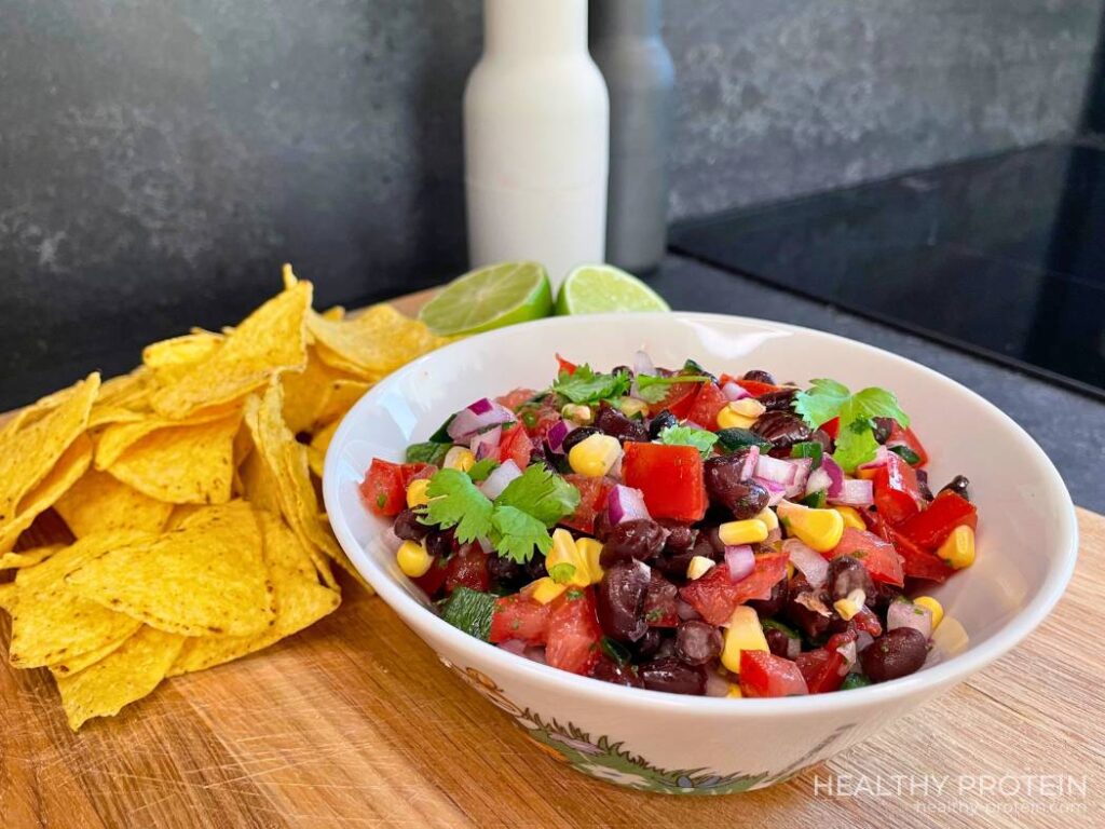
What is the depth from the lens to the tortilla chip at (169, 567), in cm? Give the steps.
Opposite edges: (66, 577), (268, 577)
Physical size across the view ≈ 5.5 cm
Apparent size = 268 − 66 = 202 px
Focal length ≈ 850 px
Distance from the camera = focal length × physical size / apparent size = 850 × 5.5 / 202 = 23.1 cm
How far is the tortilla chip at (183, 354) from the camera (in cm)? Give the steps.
Opposite edges: (142, 368), (223, 336)
Physical size across the view ≈ 3.0 cm
Apparent size = √((223 − 142)² + (368 − 336)²) = 87 px
Distance from the camera = focal length × physical size / apparent size = 850 × 3.0 / 87 = 29.3 cm
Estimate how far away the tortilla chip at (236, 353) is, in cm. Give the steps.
Opposite edges: (157, 414), (311, 284)
Physical size across the view ≈ 6.9 cm
Apparent size = √((311 − 157)² + (414 − 284)²) = 202 px
Distance from the camera = focal length × physical size / apparent size = 850 × 6.9 / 202 = 29.0 cm
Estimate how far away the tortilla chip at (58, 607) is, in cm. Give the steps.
Opposite edges: (14, 665), (154, 536)
Physical size across the view ≈ 5.1 cm
Apparent size = √((154 − 14)² + (665 − 536)²) = 190 px
Distance from the camera = focal length × physical size / apparent size = 850 × 5.1 / 190 = 22.8 cm
